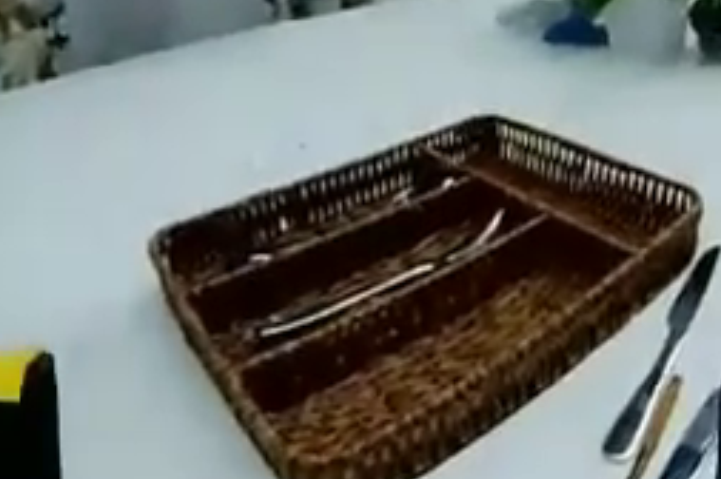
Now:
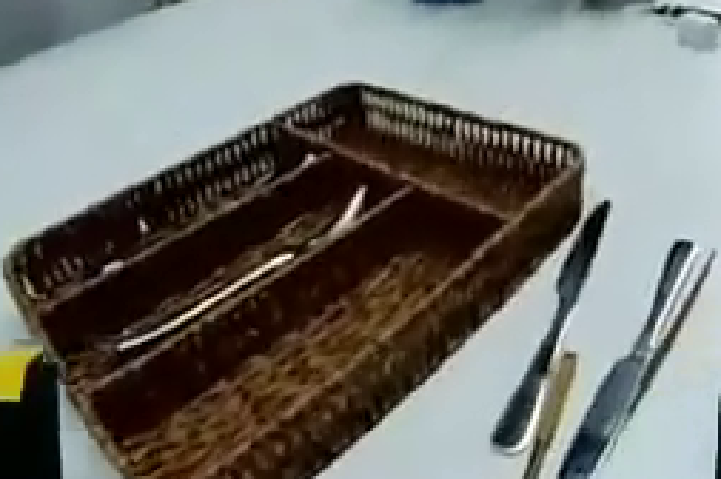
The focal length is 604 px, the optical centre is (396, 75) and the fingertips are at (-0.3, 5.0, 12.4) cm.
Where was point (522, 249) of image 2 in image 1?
[643, 281]
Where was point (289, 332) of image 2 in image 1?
[424, 336]
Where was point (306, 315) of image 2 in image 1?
[441, 322]
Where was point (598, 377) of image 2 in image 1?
[698, 400]
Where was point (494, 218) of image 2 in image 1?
[621, 250]
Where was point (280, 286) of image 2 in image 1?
[422, 293]
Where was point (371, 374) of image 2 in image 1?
[505, 377]
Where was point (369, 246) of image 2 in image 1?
[501, 266]
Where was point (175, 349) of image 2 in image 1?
[325, 338]
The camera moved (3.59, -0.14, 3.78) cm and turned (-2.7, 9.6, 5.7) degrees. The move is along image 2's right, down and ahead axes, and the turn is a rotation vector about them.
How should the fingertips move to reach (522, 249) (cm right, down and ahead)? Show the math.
In image 1: (643, 281)
Lens distortion: too large to triangulate
Depth by eye ≈ 35.4 cm
Right of the camera ≈ 7.8 cm
Down from the camera ≈ 10.7 cm
Offset = (right, down, depth) - fingertips = (7.8, 10.7, 35.4) - (-0.3, 5.0, 12.4) = (8.1, 5.7, 23.0) cm
Between the fingers? no
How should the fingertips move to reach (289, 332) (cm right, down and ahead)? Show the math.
In image 1: (424, 336)
Lens distortion: too large to triangulate
Depth by eye ≈ 33.5 cm
Right of the camera ≈ -6.4 cm
Down from the camera ≈ 15.4 cm
Offset = (right, down, depth) - fingertips = (-6.4, 15.4, 33.5) - (-0.3, 5.0, 12.4) = (-6.1, 10.4, 21.1) cm
Between the fingers? no
